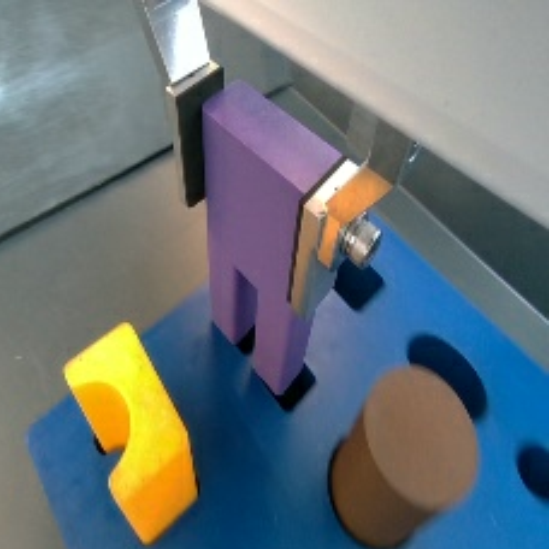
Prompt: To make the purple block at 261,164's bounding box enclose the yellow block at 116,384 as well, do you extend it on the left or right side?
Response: left

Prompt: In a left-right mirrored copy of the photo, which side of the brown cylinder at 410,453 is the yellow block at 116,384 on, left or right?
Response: right

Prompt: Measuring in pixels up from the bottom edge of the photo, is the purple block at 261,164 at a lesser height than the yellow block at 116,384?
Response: no

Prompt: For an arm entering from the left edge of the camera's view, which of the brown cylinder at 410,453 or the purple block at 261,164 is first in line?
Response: the purple block

